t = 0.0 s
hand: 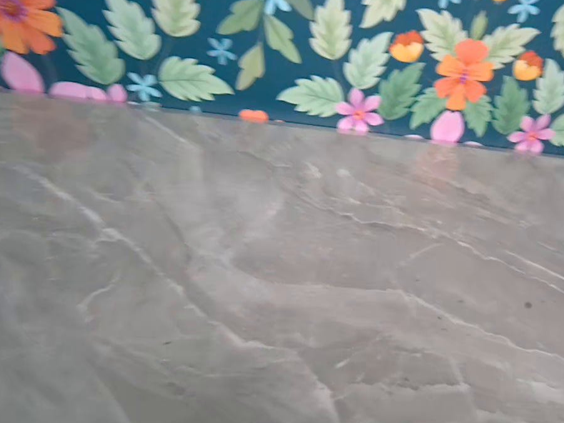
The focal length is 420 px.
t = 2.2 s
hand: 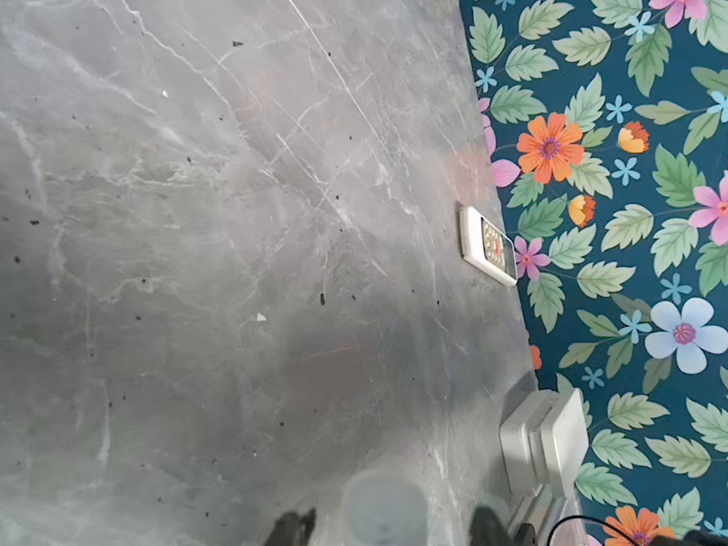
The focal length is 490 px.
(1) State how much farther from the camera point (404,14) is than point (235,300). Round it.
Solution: ~9 inches
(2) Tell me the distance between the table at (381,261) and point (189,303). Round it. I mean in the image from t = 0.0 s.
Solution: ~6 inches
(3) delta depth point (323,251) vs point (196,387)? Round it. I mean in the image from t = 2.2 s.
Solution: ~3 inches
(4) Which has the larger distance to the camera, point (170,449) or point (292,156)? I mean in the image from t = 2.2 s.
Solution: Point (292,156)
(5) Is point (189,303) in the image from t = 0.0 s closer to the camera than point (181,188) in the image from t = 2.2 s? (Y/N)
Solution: N
